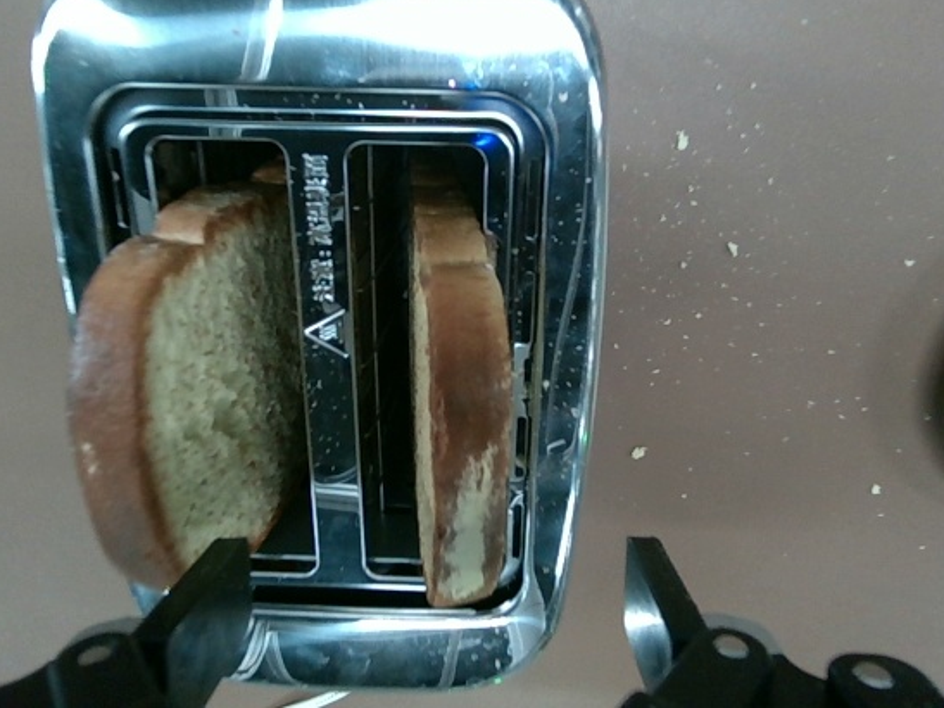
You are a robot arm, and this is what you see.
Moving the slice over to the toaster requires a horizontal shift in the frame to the left.
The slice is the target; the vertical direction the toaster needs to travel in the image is down.
